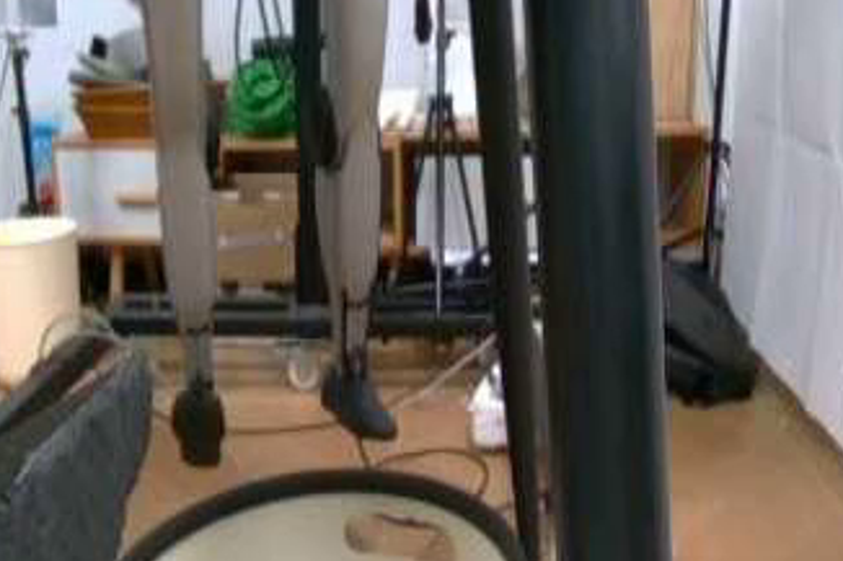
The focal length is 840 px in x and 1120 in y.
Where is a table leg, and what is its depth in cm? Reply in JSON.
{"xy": [621, 290], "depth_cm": 31.6}
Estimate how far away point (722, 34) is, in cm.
207.1
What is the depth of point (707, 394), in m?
1.871
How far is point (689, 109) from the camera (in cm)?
219.9
